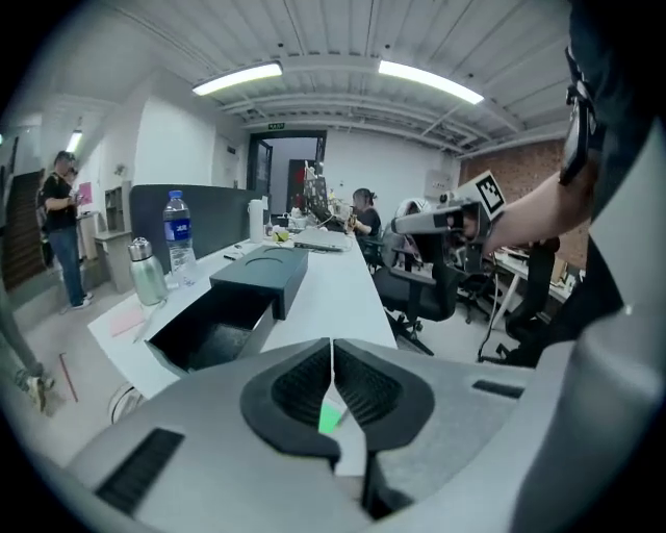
(1) Find the distance between the surface at (381, 195) and the surface at (335, 135).
A) 1.2m
B) 1.7m
C) 0.8m
D) 2.5m
Solution: B
(2) How far is the surface at (337, 161) from where the picture was taken?
A) 3.1m
B) 2.1m
Solution: A
(3) Relative to the camera, is the surface at (335, 135) nearer than the surface at (315, 182)?
A) No
B) Yes
Solution: A
(4) From the camera, how far is the surface at (342, 309)?
A) 0.5m
B) 0.3m
Solution: B
(5) Is the surface at (311, 134) further away from the camera than the surface at (293, 235)?
A) No
B) Yes
Solution: B
(6) Please verify whether the lens is less than 1.7m from the surface at (381, 195).
A) Yes
B) No
Solution: B
